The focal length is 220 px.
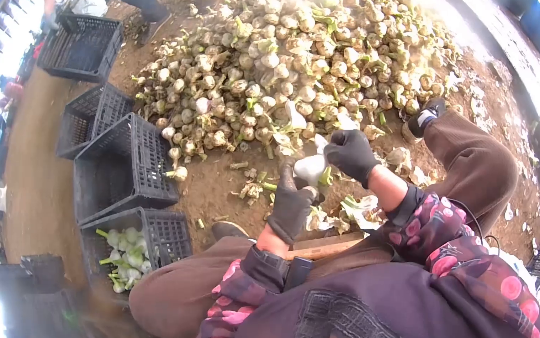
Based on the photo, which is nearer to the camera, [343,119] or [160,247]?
[160,247]

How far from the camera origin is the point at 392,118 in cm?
67.7

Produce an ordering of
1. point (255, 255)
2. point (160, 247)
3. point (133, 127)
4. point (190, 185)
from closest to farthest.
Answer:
point (255, 255), point (160, 247), point (133, 127), point (190, 185)

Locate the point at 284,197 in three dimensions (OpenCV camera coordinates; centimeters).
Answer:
(2.3, 4.6, 35.6)

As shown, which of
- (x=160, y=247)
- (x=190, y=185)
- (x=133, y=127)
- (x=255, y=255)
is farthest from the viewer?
(x=190, y=185)

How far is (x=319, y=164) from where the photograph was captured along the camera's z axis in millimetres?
377

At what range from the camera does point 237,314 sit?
27.0 centimetres

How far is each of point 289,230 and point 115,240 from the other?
841 mm

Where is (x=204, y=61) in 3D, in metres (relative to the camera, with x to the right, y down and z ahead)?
(-0.228, -0.370, 0.666)

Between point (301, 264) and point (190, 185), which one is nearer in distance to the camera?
point (301, 264)

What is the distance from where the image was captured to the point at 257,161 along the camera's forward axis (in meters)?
0.751

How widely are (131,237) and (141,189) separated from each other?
31.0 cm

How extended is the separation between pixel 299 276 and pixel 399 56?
748mm

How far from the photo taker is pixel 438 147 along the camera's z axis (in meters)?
0.469

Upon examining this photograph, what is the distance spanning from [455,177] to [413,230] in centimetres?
18.9

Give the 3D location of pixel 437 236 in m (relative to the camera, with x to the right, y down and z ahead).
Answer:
(0.256, 0.102, 0.251)

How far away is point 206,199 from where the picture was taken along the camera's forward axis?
0.762m

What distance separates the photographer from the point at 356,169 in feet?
1.139

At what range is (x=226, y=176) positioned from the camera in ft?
2.520

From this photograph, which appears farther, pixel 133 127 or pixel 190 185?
pixel 190 185

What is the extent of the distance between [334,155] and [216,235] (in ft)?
1.681

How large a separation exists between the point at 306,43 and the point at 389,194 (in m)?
0.527

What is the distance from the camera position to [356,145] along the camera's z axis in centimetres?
34.9
